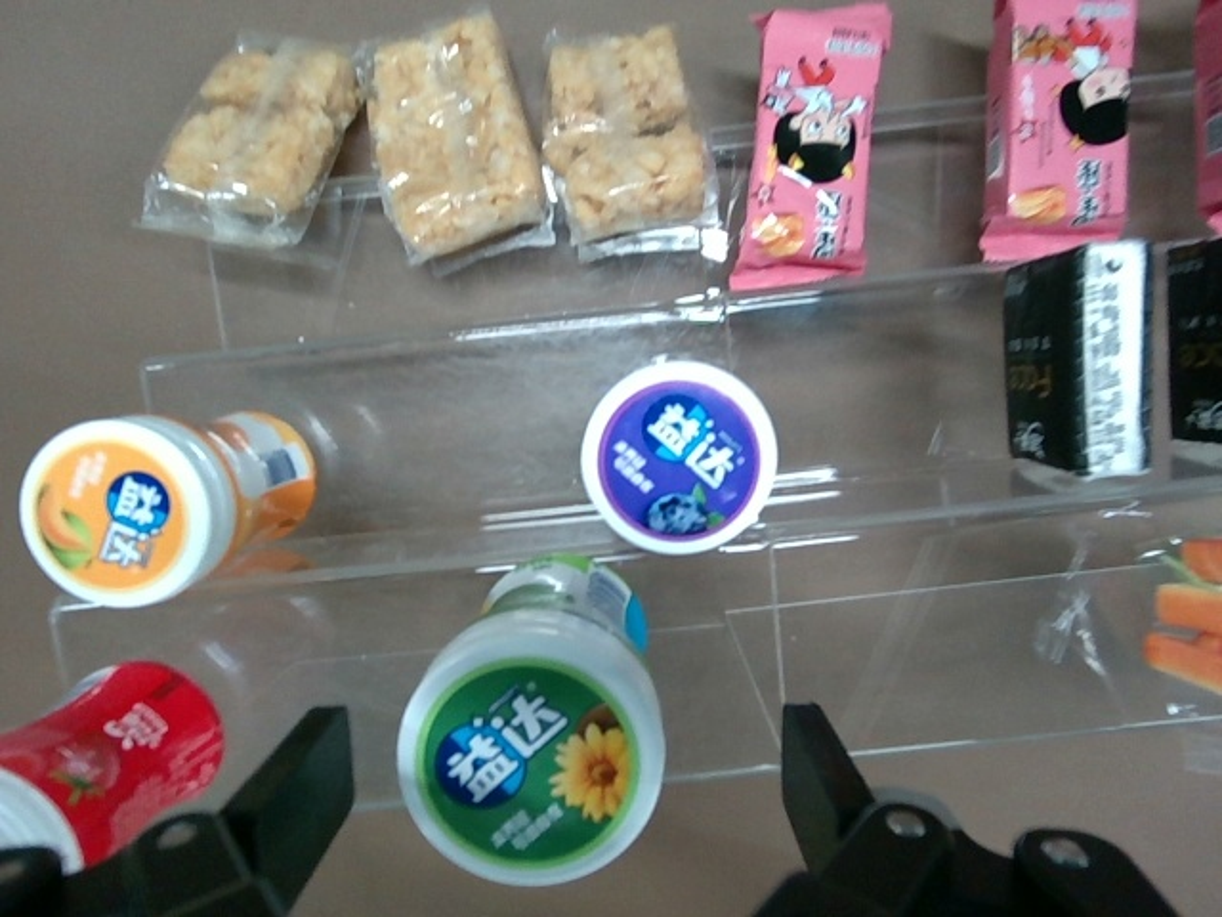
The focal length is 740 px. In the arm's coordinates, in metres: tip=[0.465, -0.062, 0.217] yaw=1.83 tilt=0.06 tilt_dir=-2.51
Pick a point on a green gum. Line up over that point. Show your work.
Green gum: at (531, 744)
Where the gripper would land: (573, 712)
Error right in the image: about -0.008 m
Error up in the image: about -0.003 m
Image right, in the arm's axes = (cos(yaw), sin(yaw)) = (cos(1.83), sin(1.83)) = (-0.256, 0.967)
Image up, in the arm's axes = (-sin(yaw), cos(yaw)) = (-0.967, -0.256)
Move = error right * image right + error up * image up = -0.008 * (-0.256, 0.967) + (-0.003) * (-0.967, -0.256) = (0.005, -0.007) m
New position = tip + move = (0.465, -0.062) + (0.005, -0.007) = (0.470, -0.069) m
Distance to move = sqrt(0.005^2 + (-0.007)^2) = 0.009 m
Lined up before moving (within 0.02 m)? 0.009 < 0.02, so yes
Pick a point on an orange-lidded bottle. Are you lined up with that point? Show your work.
Orange-lidded bottle: at (144, 509)
Where the gripper would land: (573, 712)
Error right in the image: about -0.127 m
Error up in the image: about 0.038 m
Image right, in the arm's axes = (cos(yaw), sin(yaw)) = (cos(1.83), sin(1.83)) = (-0.256, 0.967)
Image up, in the arm's axes = (-sin(yaw), cos(yaw)) = (-0.967, -0.256)
Move = error right * image right + error up * image up = -0.127 * (-0.256, 0.967) + 0.038 * (-0.967, -0.256) = (-0.004, -0.133) m
New position = tip + move = (0.465, -0.062) + (-0.004, -0.133) = (0.461, -0.195) m
Distance to move = sqrt((-0.004)^2 + (-0.133)^2) = 0.133 m
Lined up (within 0.02 m)? 0.133 >= 0.02, so no
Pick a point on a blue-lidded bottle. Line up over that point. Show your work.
Blue-lidded bottle: at (678, 459)
Where the gripper would land: (573, 712)
Error right in the image: about 0.025 m
Error up in the image: about 0.049 m
Image right, in the arm's axes = (cos(yaw), sin(yaw)) = (cos(1.83), sin(1.83)) = (-0.256, 0.967)
Image up, in the arm's axes = (-sin(yaw), cos(yaw)) = (-0.967, -0.256)
Move = error right * image right + error up * image up = 0.025 * (-0.256, 0.967) + 0.049 * (-0.967, -0.256) = (-0.054, 0.012) m
New position = tip + move = (0.465, -0.062) + (-0.054, 0.012) = (0.411, -0.050) m
Distance to move = sqrt((-0.054)^2 + 0.012^2) = 0.055 m
Lined up before moving (within 0.02 m)? 0.055 >= 0.02, so no
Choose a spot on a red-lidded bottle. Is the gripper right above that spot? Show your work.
Red-lidded bottle: at (96, 755)
Where the gripper would land: (573, 712)
Error right in the image: about -0.127 m
Error up in the image: about -0.023 m
Image right, in the arm's axes = (cos(yaw), sin(yaw)) = (cos(1.83), sin(1.83)) = (-0.256, 0.967)
Image up, in the arm's axes = (-sin(yaw), cos(yaw)) = (-0.967, -0.256)
Move = error right * image right + error up * image up = -0.127 * (-0.256, 0.967) + (-0.023) * (-0.967, -0.256) = (0.055, -0.117) m
New position = tip + move = (0.465, -0.062) + (0.055, -0.117) = (0.520, -0.179) m
Distance to move = sqrt(0.055^2 + (-0.117)^2) = 0.129 m
Lined up (within 0.02 m)? 0.129 >= 0.02, so no
